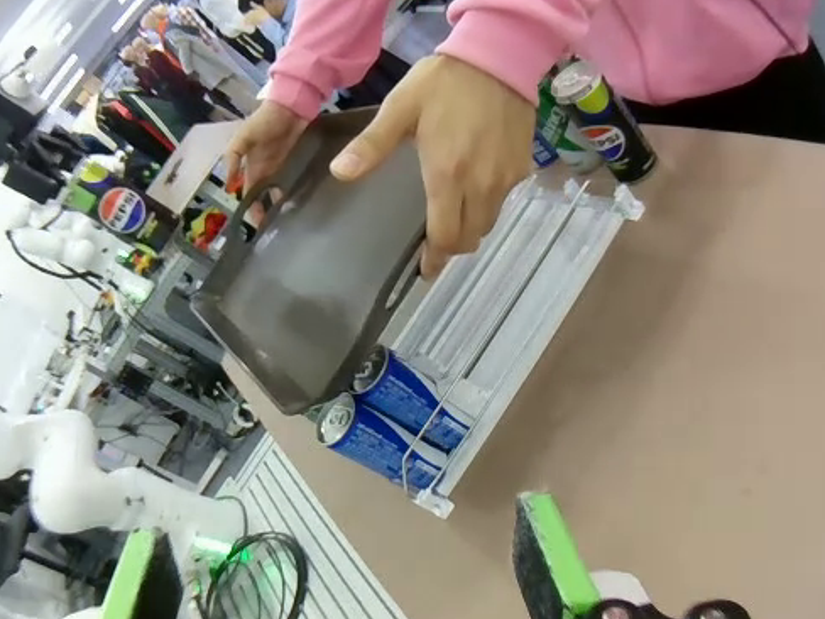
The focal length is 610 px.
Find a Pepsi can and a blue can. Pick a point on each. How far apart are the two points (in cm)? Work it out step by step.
Pepsi can: pixel (352, 428), depth ~ 52.8 cm
Blue can: pixel (391, 386), depth ~ 53.6 cm
Gap in the image plane ~ 4.9 cm
Depth gap = 53.6 - 52.8 = 0.8 cm
Total distance = sqrt(gap in the image plane**2 + depth gap**2) = sqrt(4.9**2 + 0.8**2) = 5.0 cm
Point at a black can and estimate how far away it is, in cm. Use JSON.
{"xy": [582, 90], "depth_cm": 54.4}
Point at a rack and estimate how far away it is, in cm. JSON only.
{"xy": [477, 335], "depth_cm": 67.5}
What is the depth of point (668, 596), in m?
0.39
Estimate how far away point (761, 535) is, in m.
0.36
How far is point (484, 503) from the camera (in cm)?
56.2
